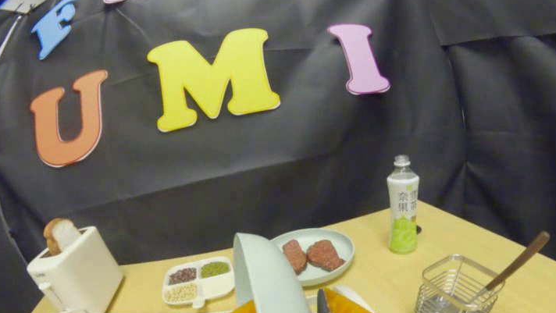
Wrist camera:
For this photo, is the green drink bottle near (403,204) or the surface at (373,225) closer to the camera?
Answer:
The green drink bottle near (403,204).
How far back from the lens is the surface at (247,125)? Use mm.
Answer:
671 mm.
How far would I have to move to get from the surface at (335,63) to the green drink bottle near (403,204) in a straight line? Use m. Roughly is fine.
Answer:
0.52 m.
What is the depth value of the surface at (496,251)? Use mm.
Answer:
321 mm.
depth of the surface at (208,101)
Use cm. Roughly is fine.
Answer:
65 cm.
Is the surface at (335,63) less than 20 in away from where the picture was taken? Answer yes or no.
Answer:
No.
